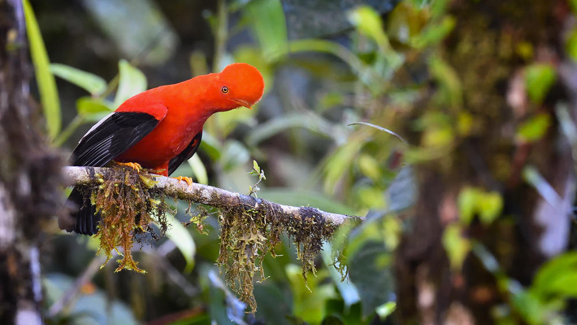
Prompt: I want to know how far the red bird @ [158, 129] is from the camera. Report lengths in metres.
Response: I'd say 0.835 m.

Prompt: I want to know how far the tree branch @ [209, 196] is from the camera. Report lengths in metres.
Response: I'd say 0.757 m.

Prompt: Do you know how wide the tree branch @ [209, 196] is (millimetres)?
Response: Somewhere near 19 mm.

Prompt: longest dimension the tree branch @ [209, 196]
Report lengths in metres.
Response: I'd say 0.346 m.

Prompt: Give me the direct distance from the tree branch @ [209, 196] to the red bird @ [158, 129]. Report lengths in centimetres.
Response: It comes to 13.5 cm.

